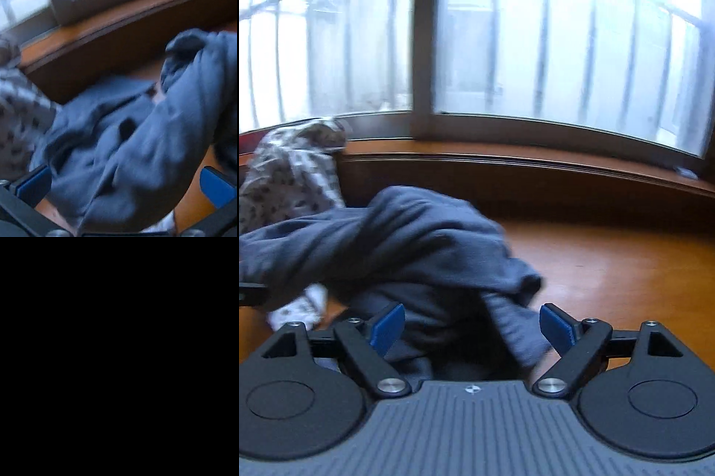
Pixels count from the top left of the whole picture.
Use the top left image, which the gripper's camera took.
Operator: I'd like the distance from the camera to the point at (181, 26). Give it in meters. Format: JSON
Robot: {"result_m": 0.497}
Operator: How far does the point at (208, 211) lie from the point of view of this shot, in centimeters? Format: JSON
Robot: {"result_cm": 20.5}
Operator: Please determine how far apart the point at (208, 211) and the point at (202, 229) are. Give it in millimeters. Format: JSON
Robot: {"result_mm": 166}
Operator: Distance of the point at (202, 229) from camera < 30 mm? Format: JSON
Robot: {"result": false}
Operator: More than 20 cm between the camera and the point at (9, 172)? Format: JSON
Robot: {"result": true}
